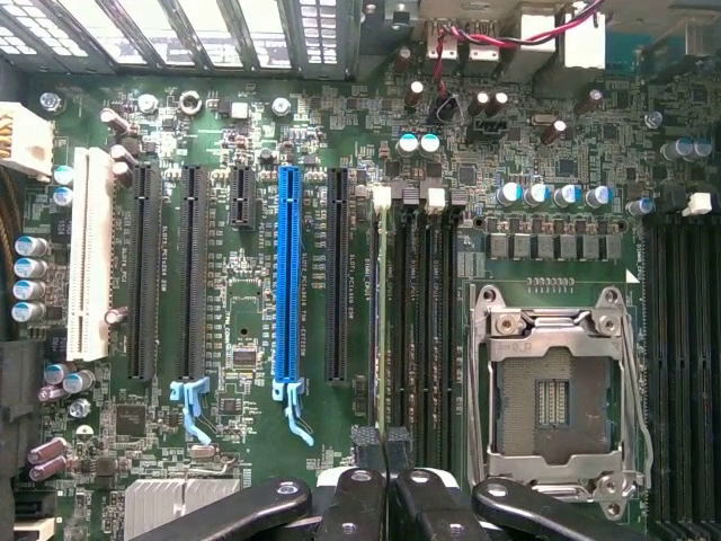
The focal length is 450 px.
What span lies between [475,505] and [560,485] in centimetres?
12.8

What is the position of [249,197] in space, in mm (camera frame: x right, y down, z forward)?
(-46, -33, 186)

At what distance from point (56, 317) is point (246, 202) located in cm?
9.5

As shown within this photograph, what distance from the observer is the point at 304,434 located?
0.176m

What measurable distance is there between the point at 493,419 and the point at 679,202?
12.1cm

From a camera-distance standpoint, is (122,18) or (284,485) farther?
(122,18)

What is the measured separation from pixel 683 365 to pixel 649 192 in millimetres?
81

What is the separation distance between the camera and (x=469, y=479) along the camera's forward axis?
0.630ft

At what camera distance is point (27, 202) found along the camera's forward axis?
0.623 ft

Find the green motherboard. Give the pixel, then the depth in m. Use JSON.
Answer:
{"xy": [249, 304], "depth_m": 0.193}

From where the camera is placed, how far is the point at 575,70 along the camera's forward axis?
0.177m

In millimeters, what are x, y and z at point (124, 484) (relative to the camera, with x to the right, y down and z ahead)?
(-100, 89, 187)

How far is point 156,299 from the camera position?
0.615 feet

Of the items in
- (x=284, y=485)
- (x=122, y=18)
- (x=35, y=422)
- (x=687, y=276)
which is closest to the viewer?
(x=284, y=485)

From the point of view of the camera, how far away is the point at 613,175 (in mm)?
203

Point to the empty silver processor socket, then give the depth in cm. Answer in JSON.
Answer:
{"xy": [557, 400], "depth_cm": 19.5}

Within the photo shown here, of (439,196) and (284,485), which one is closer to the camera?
(284,485)

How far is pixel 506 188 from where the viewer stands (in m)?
0.193

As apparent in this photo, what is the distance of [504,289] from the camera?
198 millimetres
